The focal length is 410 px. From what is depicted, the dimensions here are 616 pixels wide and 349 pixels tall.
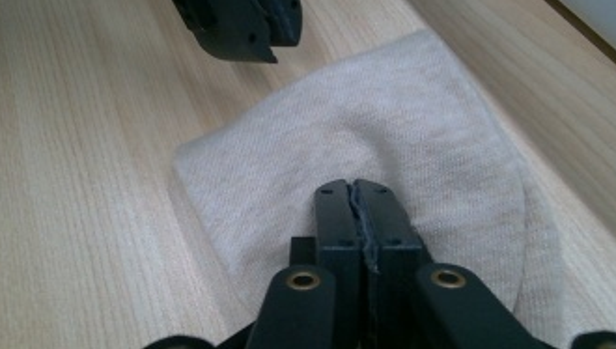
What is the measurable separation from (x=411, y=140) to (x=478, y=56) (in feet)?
0.24

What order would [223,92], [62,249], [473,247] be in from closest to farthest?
[473,247], [62,249], [223,92]

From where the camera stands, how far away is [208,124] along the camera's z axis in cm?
14.4

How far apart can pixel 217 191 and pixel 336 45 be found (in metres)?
0.08

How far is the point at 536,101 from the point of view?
0.14 metres

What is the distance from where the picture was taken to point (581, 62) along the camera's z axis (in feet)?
0.46

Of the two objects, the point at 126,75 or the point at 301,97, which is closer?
the point at 301,97

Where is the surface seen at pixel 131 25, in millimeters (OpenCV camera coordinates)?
(-73, -62, 170)

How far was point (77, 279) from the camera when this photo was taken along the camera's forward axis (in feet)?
0.40

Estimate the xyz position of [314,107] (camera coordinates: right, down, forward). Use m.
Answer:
(0.002, -0.017, 0.101)

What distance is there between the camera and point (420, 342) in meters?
0.06

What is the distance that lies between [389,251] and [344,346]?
1.8 cm

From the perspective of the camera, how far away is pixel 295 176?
9.6 centimetres

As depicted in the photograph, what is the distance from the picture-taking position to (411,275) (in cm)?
6.3

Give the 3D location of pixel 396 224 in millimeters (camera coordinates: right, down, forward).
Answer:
(15, 9, 69)

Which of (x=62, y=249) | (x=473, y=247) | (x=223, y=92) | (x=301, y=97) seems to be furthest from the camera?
(x=223, y=92)

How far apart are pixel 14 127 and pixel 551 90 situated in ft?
0.63

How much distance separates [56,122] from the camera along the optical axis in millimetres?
150

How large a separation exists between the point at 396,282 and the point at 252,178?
0.05m

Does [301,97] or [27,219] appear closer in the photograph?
[301,97]

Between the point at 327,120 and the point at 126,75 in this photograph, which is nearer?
the point at 327,120

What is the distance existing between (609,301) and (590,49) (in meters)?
0.09

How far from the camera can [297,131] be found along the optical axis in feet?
0.33
